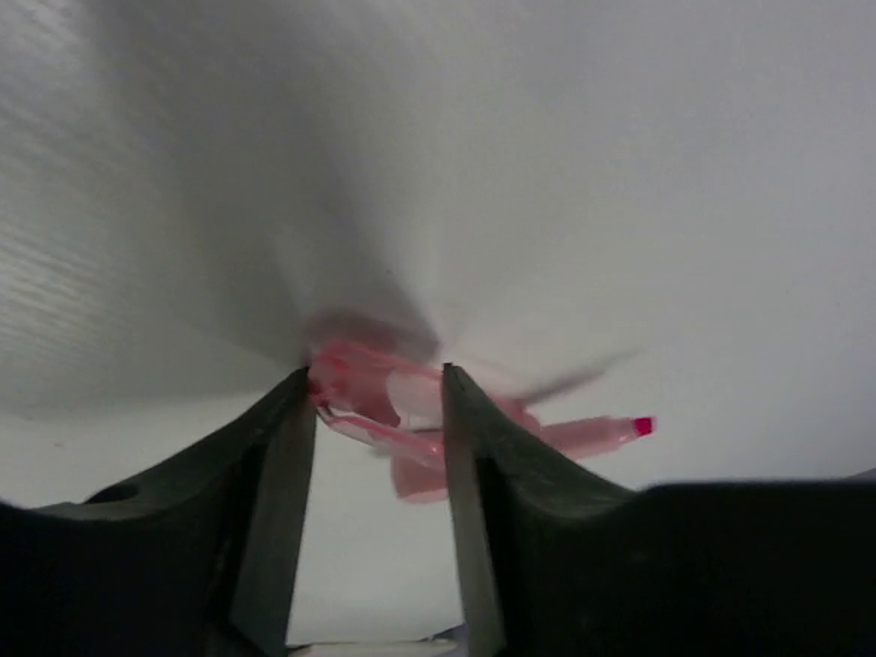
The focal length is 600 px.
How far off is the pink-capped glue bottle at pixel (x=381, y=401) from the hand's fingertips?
roughly 9 mm
